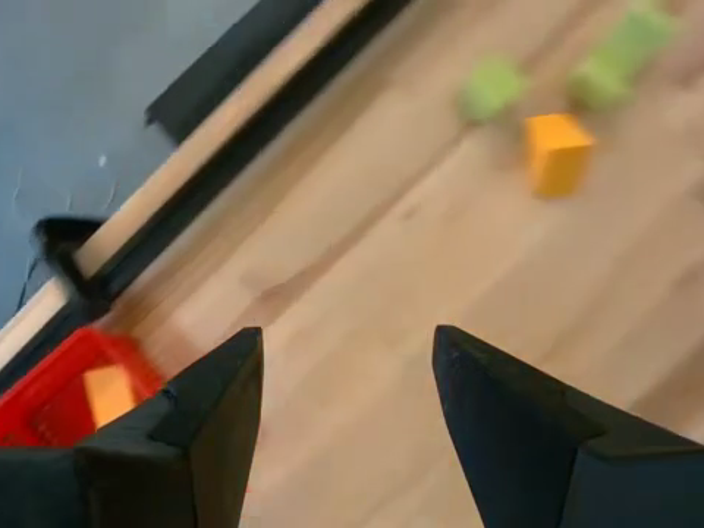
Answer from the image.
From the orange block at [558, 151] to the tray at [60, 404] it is 39 cm.
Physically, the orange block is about 6 cm in length.
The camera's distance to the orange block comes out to 31 cm.
